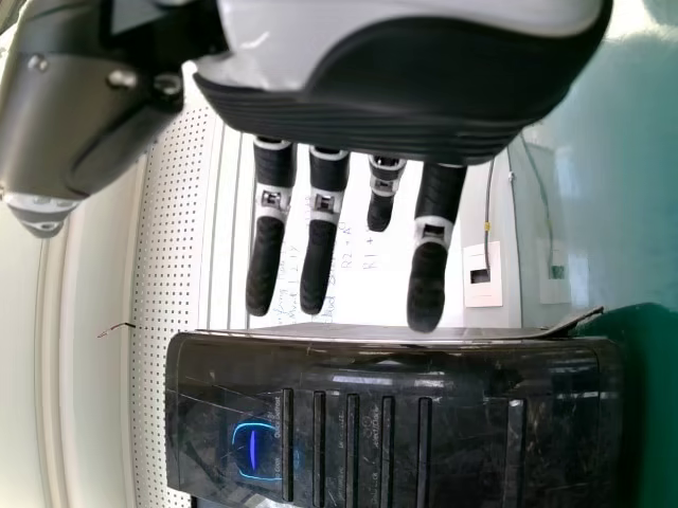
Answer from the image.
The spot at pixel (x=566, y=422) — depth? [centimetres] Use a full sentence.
In camera coordinates, the spot at pixel (x=566, y=422) has a depth of 14.6 centimetres.
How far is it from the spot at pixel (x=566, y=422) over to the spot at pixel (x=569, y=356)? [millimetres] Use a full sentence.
A string stretched from the spot at pixel (x=566, y=422) to the spot at pixel (x=569, y=356) would measure 31 millimetres.
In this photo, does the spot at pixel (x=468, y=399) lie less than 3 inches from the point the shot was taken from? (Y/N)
N.
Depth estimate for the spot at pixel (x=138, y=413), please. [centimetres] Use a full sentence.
In this image, the depth of the spot at pixel (x=138, y=413) is roughly 89.1 centimetres.
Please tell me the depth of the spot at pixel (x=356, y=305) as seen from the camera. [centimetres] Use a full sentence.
The depth of the spot at pixel (x=356, y=305) is 78.7 centimetres.
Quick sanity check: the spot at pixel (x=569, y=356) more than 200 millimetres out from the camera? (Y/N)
N.
